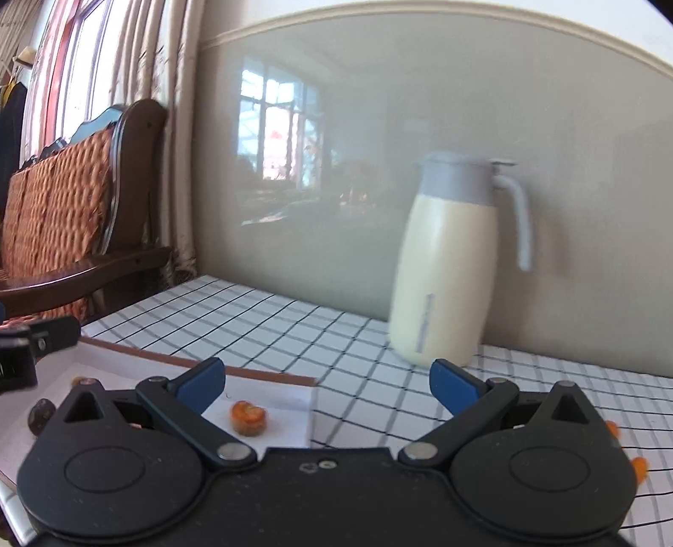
viewer distance to the point at (554, 196) - 39.5 cm
deeper object, the point at (67, 370) vs the point at (76, 399) - the point at (67, 370)
farther item, the point at (72, 338) vs the point at (107, 295) - the point at (107, 295)
distance from camera to the point at (231, 71) - 55.9 cm
